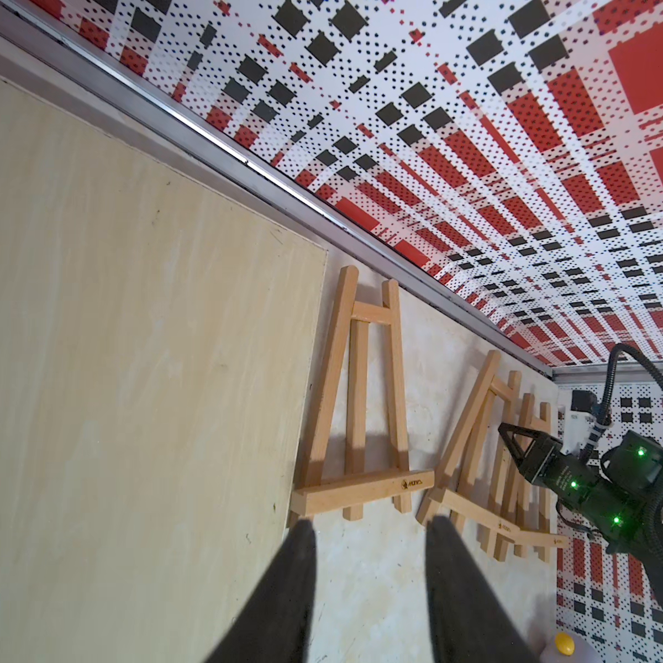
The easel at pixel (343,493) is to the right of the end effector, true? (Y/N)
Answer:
N
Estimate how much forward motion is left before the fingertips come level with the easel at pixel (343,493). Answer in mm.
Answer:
203 millimeters
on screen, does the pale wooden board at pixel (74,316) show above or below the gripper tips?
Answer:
Above
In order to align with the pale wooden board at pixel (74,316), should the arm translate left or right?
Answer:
Left
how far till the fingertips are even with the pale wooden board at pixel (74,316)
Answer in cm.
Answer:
18.1 centimeters
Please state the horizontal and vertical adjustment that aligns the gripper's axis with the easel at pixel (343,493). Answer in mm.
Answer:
Left 26 millimeters; down 222 millimeters
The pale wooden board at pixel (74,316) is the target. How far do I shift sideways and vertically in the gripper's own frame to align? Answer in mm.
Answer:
Left 212 millimeters; down 26 millimeters
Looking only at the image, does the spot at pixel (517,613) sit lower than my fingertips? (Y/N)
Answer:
Y
